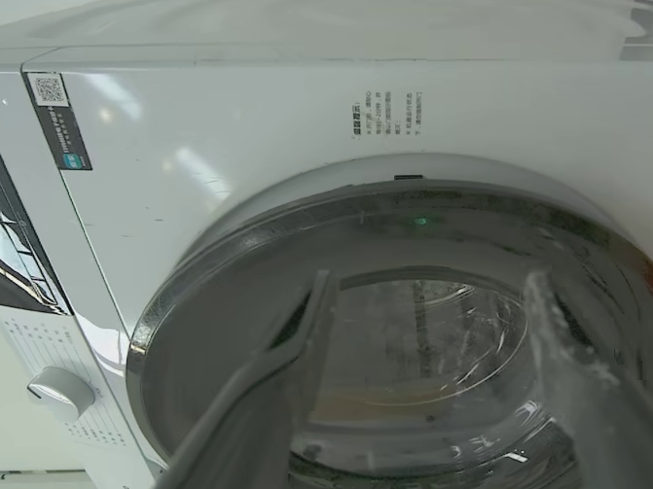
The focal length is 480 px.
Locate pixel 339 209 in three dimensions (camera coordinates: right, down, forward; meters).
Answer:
(0.008, -0.023, 0.321)

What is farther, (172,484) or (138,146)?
(138,146)

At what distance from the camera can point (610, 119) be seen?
323 millimetres

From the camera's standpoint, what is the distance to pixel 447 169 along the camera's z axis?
0.340 metres

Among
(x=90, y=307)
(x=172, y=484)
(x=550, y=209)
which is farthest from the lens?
(x=90, y=307)

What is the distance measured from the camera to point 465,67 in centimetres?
31.4

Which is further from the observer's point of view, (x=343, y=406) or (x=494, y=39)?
(x=343, y=406)

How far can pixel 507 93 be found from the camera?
319 millimetres

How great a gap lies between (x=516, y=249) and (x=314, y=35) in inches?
9.11

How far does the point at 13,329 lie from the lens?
1.626 ft

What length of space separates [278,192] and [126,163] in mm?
105

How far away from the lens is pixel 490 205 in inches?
12.01

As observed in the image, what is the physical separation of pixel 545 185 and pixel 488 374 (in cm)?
26.7

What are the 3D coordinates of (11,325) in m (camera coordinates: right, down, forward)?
(-0.288, 0.075, 0.495)

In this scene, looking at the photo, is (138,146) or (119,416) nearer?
(138,146)

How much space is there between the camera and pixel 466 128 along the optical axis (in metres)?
0.333

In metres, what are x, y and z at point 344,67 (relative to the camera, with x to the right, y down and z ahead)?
(0.012, -0.117, 0.321)

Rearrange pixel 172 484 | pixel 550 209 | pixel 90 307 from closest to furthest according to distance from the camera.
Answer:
pixel 172 484, pixel 550 209, pixel 90 307

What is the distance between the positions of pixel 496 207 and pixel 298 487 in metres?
0.399

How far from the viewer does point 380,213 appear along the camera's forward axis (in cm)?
31.5

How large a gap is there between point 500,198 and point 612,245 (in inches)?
3.70

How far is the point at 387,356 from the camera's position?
0.518 m

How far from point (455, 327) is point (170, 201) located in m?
0.298
